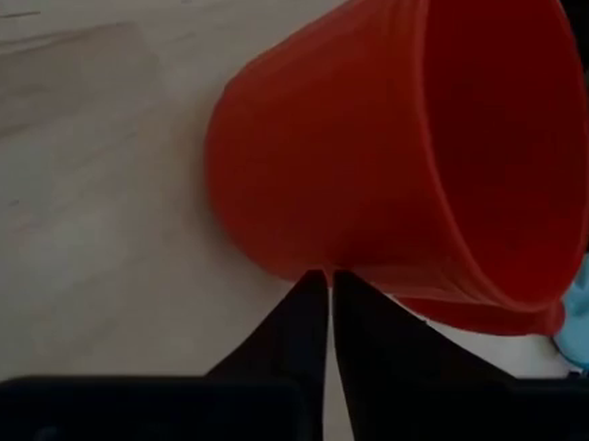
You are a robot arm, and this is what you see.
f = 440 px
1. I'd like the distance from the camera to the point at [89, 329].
125 millimetres
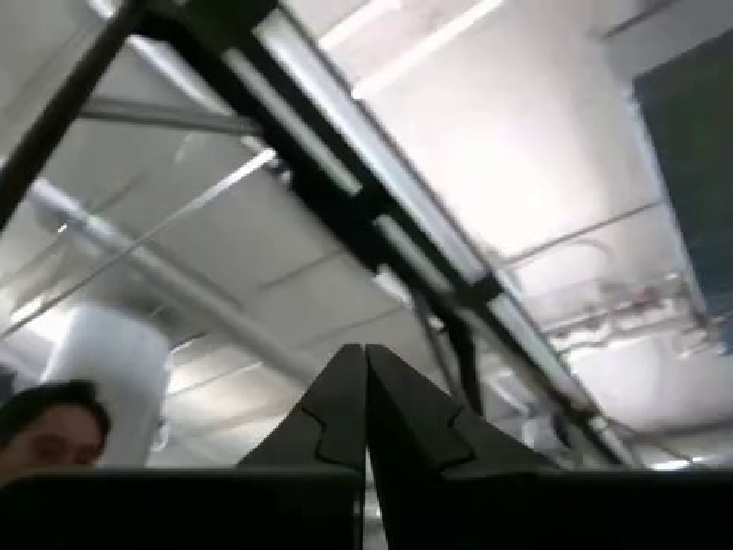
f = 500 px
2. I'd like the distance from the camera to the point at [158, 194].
2243 millimetres
